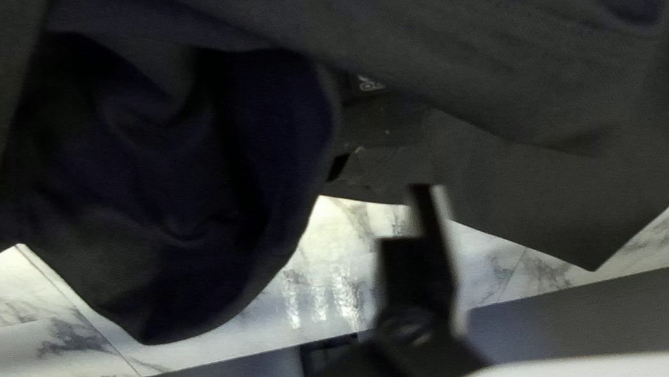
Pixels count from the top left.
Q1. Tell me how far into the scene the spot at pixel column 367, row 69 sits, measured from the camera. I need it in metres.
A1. Somewhere near 0.16 metres.

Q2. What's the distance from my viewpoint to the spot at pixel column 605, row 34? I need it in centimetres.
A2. Its depth is about 17 centimetres.

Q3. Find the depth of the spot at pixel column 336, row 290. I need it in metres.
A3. The camera is 0.48 metres from the spot at pixel column 336, row 290.

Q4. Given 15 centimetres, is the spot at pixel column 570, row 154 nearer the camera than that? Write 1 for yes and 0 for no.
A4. 0

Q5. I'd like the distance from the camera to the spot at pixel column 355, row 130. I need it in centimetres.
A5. 28 centimetres, roughly.

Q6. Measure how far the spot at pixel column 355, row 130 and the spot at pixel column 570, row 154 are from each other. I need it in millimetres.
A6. Straight line: 112 millimetres.

